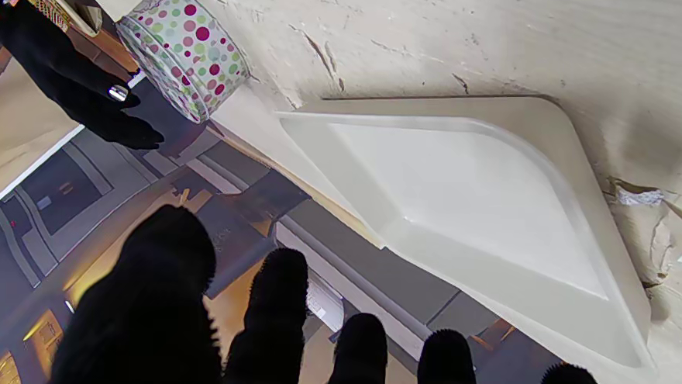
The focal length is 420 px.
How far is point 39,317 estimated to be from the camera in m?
0.790

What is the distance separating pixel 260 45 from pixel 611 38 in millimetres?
319

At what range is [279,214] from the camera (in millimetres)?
745

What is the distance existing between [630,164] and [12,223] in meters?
1.192

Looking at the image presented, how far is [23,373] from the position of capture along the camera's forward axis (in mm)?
728

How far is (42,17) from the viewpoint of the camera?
0.411 metres

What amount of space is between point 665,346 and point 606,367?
0.462 feet

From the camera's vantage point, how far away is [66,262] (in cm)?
84.6

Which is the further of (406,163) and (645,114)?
(406,163)

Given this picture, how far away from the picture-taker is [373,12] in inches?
9.84

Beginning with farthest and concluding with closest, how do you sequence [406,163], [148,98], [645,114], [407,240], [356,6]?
1. [148,98]
2. [407,240]
3. [406,163]
4. [356,6]
5. [645,114]

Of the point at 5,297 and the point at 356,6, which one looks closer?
the point at 356,6

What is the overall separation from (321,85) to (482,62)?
18.7cm

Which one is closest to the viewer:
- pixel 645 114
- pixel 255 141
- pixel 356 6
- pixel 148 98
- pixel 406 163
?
pixel 645 114

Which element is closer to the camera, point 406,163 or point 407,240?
point 406,163

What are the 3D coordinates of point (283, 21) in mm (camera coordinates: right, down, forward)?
(-45, -133, 342)

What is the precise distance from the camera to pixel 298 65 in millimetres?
384

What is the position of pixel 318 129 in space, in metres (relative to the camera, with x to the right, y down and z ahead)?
(-0.022, -0.058, 0.405)

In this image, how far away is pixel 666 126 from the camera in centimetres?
17.1

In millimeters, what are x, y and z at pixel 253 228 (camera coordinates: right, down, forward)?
(-154, 65, 745)

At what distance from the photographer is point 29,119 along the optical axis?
2186 mm

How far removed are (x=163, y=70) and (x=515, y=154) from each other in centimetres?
37.4

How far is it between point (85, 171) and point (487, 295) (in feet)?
3.195
